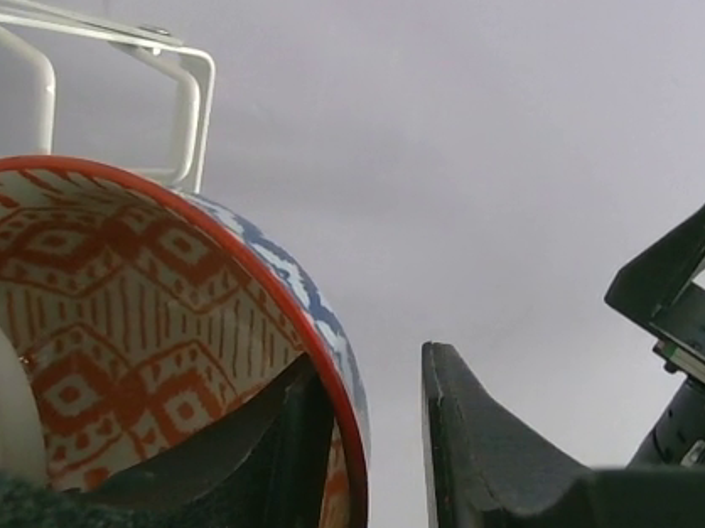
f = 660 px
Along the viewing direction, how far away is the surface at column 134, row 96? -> Relative to the camera, the surface at column 134, row 96 sits at a depth of 50.7 centimetres.
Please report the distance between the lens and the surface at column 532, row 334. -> The surface at column 532, row 334 lies at roughly 55.3 centimetres from the camera.
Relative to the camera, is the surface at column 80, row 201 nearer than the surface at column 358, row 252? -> yes
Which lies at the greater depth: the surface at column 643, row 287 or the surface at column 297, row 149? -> Of the pair the surface at column 643, row 287 and the surface at column 297, row 149, the one farther out is the surface at column 297, row 149.
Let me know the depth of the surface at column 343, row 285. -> From where the picture was taken, the surface at column 343, row 285 is about 54.3 centimetres away.
